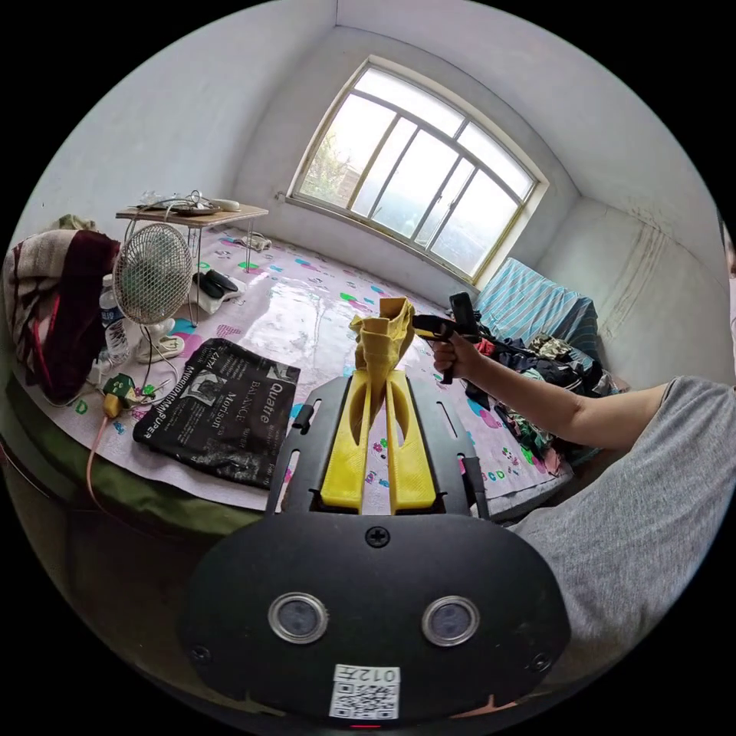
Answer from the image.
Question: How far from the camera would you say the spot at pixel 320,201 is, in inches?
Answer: Its depth is about 64.0 in.

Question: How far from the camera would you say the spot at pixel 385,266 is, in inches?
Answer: Its depth is about 78.8 in.

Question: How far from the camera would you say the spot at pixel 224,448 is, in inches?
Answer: Its depth is about 14.0 in.

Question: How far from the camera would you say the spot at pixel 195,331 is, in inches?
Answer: Its depth is about 21.2 in.

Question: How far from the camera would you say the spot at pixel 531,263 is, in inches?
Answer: Its depth is about 79.9 in.

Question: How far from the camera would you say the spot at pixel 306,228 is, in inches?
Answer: Its depth is about 64.7 in.

